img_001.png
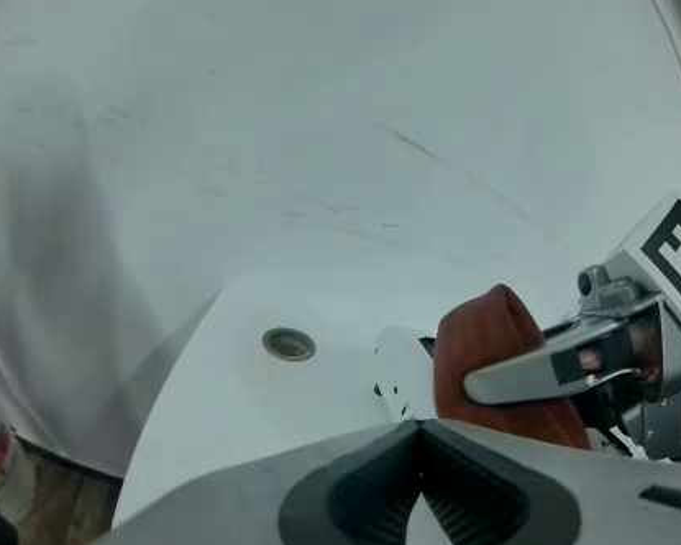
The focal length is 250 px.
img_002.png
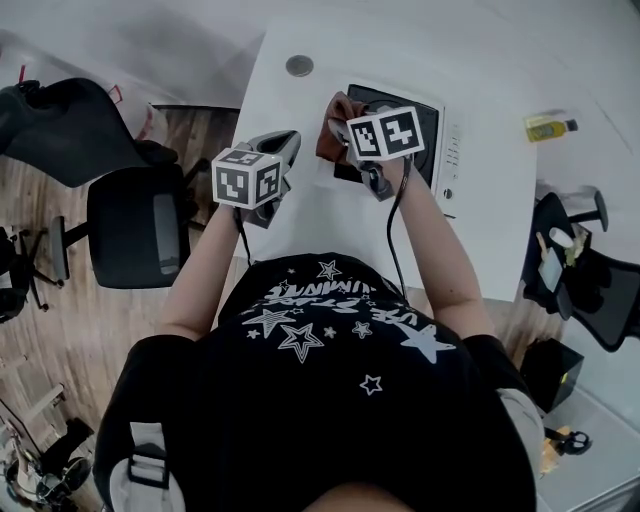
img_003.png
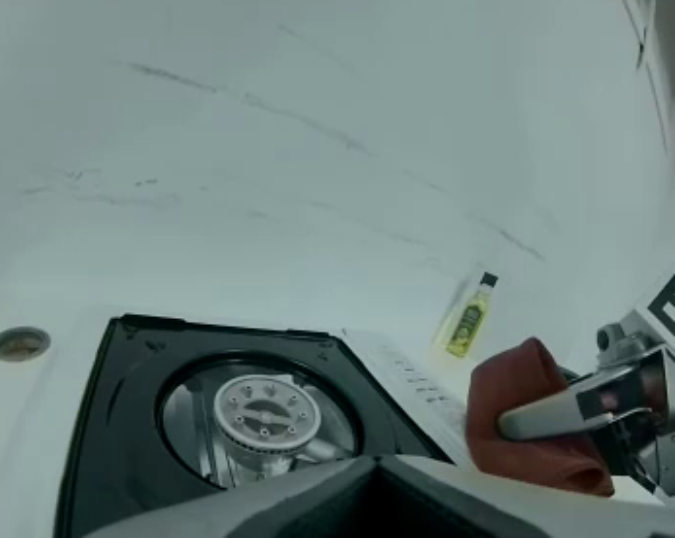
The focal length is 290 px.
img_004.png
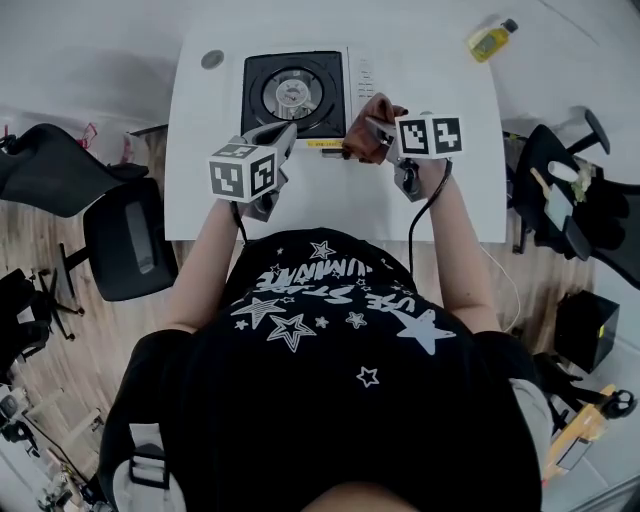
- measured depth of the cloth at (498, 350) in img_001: 5.1 inches
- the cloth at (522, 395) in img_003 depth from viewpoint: 7.0 inches
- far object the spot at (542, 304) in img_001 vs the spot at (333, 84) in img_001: the spot at (542, 304) in img_001
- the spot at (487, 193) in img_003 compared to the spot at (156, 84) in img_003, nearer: the spot at (156, 84) in img_003
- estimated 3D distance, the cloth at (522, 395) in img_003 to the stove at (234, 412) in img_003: 8.0 inches
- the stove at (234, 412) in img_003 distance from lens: 6.3 inches
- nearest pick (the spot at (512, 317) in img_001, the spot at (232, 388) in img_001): the spot at (512, 317) in img_001
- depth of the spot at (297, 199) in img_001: 14.6 inches
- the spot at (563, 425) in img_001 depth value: 3.6 inches
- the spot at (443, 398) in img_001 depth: 5.8 inches
